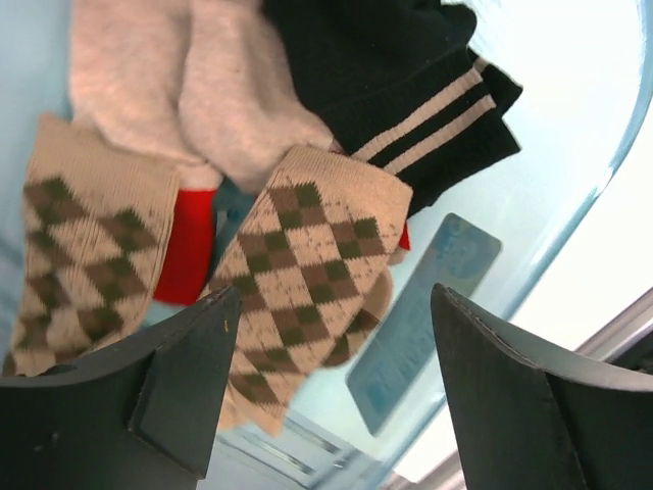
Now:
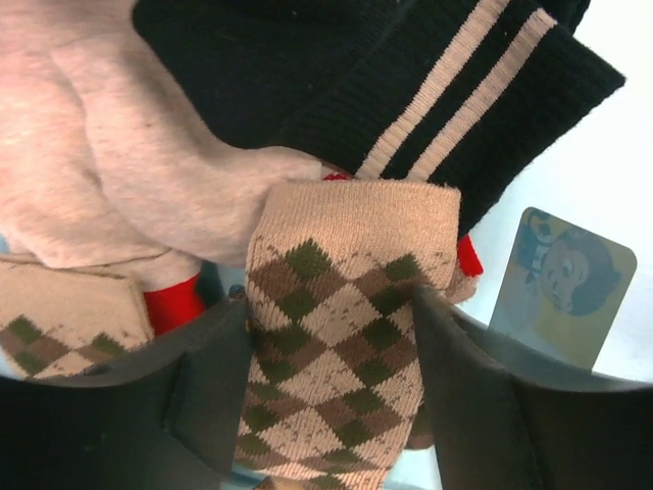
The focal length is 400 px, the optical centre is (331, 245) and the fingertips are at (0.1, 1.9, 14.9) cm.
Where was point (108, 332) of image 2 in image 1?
[136, 209]
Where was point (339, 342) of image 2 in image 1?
[306, 265]
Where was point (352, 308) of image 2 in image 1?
[323, 244]
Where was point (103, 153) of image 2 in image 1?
[194, 78]
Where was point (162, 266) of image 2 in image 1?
[197, 173]
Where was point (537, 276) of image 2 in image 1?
[444, 255]
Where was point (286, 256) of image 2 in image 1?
[295, 186]
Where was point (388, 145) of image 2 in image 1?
[378, 144]
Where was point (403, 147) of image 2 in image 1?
[387, 148]
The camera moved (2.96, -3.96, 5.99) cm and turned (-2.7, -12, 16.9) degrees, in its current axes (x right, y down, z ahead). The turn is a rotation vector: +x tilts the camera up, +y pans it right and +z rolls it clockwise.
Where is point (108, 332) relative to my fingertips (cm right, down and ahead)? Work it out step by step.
In image 1: (136, 209)
Lens distortion: small
Without the rotation = (136, 209) rotated by (2.7, 12, -16.9) degrees = (226, 236)
Parallax in x = 226 − 108 = 118 px
Pixels from centre = 226 − 331 = -105 px
Depth = (focal length × move right − pixels from centre × move ahead) / parallax = (400 × 2.96 − (-105) × 5.99) / 118 = (1184 − (-628.95)) / 118 = 1812.95 / 118 = 15.4 cm
Right of the camera = (x − centre x) × depth / focal length = (108 − 331) × 15.4 / 400 = -8.6 cm
Down from the camera = (y − centre y) × depth / focal length = (332 − 245) × 15.4 / 400 = 3.3 cm
Offset = (right, down, depth) − fingertips = (-8.6, 3.3, 15.4) − (0.1, 1.9, 14.9) = (-8.7, 1.4, 0.5) cm
Would the fingertips close on that exact spot? no
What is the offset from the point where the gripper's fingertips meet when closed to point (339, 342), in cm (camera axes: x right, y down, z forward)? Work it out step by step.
In image 1: (306, 265)
Lens distortion: small
Without the rotation = (306, 265) rotated by (2.7, 12, -16.9) degrees = (393, 241)
Parallax in y = 241 − 342 = -101 px
Pixels from centre = 241 − 245 = -4 px
Depth = (focal length × move down − pixels from centre × move ahead) / parallax = (400 × (-3.96) − (-4) × 5.99) / (-101) = (-1584 − (-23.96)) / (-101) = -1560.04 / (-101) = 15.4 cm
Right of the camera = (x − centre x) × depth / focal length = (339 − 331) × 15.4 / 400 = 0.3 cm
Down from the camera = (y − centre y) × depth / focal length = (342 − 245) × 15.4 / 400 = 3.7 cm
Offset = (right, down, depth) − fingertips = (0.3, 3.7, 15.4) − (0.1, 1.9, 14.9) = (0.2, 1.8, 0.5) cm
Would the fingertips close on that exact spot? maybe
